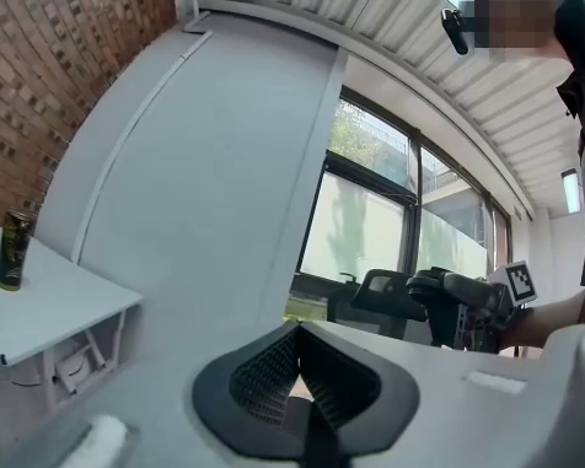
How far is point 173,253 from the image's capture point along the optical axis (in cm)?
67.6

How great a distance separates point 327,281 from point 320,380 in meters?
1.085

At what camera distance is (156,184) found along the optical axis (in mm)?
689

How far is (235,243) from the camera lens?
0.737 meters

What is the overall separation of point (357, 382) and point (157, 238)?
2.745ft

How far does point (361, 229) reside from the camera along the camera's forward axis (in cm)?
127.1

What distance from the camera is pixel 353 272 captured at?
120.9 centimetres

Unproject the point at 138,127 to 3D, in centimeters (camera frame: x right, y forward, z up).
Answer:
(-76.9, 68.6, 52.6)

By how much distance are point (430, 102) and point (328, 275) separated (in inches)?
70.85

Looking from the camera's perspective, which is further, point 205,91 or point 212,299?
point 205,91

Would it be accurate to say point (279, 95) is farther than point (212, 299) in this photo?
Yes

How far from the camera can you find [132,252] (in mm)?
632

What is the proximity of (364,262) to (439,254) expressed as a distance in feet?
2.832

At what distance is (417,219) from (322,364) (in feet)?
5.219

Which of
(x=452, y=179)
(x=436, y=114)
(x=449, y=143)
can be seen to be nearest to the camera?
(x=436, y=114)

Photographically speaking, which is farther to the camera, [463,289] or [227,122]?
[227,122]

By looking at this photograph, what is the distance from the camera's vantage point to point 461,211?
5.263 feet

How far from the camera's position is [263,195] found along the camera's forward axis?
79.1 cm

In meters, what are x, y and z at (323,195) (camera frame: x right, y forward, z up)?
(0.211, 1.223, 0.258)

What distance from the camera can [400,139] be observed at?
1513 millimetres

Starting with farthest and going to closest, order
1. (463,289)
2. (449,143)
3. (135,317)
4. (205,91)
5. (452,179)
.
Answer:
(452,179), (449,143), (205,91), (135,317), (463,289)

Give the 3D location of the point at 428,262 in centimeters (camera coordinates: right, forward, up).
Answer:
(117.6, 138.5, -25.2)

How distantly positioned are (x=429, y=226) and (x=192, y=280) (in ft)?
5.972
